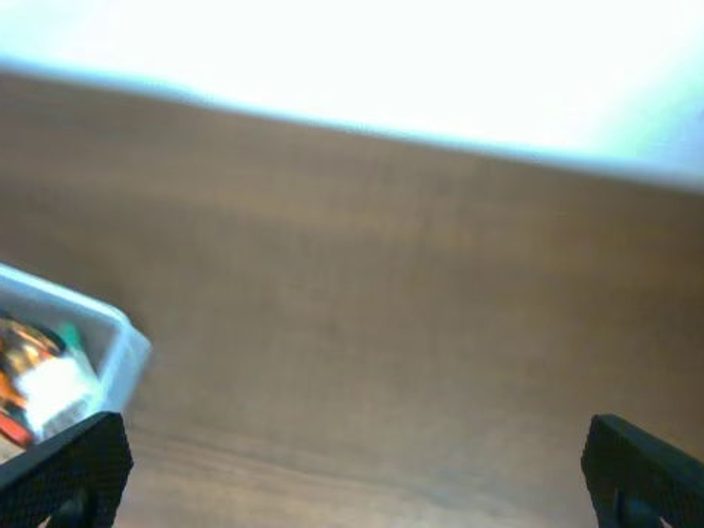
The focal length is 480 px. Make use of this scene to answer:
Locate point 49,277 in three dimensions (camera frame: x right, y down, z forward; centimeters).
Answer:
(-33.5, 1.5, 52.2)

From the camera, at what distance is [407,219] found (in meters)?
0.576

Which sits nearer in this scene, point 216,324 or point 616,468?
point 616,468

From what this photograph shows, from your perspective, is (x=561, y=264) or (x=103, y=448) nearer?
(x=103, y=448)

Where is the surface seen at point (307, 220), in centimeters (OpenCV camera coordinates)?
(-5.3, -5.1, 56.7)

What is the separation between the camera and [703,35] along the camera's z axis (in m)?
0.410

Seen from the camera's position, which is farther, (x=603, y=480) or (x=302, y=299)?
(x=302, y=299)

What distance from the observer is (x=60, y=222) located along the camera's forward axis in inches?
21.47

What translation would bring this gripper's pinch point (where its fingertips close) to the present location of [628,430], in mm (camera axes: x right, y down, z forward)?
(49, -5, -12)

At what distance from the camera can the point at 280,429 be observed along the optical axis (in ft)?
1.595

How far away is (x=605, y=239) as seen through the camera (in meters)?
0.585

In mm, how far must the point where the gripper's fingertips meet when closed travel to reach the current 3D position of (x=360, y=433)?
419

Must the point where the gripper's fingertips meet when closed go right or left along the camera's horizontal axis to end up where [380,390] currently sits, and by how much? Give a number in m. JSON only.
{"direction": "right", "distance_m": 0.031}

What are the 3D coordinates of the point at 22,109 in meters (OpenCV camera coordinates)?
(-0.414, -0.195, 0.591)

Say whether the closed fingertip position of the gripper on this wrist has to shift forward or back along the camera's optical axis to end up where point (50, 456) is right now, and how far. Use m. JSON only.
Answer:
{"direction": "back", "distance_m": 0.022}

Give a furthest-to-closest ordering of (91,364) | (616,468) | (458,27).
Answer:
(91,364) → (458,27) → (616,468)

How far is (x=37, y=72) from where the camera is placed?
61.0cm

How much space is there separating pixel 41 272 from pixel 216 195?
0.209m

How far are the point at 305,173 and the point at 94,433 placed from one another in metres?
0.522

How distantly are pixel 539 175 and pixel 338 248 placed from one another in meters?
0.278

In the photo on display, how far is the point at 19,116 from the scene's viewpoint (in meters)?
0.588

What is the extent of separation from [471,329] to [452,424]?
10.6 cm

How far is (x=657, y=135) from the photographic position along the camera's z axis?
0.539m

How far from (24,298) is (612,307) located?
66.2cm

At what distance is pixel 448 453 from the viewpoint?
48.9 cm

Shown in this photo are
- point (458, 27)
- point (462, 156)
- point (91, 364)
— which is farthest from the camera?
point (462, 156)

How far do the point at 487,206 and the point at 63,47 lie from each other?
0.553 m
